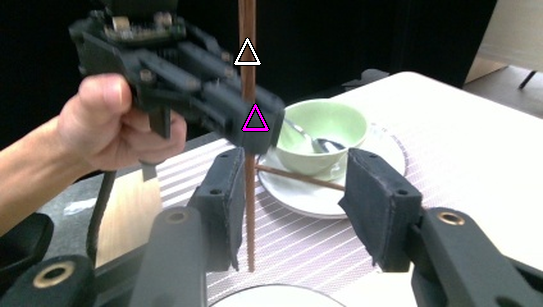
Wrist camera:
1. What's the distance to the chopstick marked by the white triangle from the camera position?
12.5 cm
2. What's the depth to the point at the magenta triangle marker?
12.6 cm
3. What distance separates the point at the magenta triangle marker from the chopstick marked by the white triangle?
3.0 cm
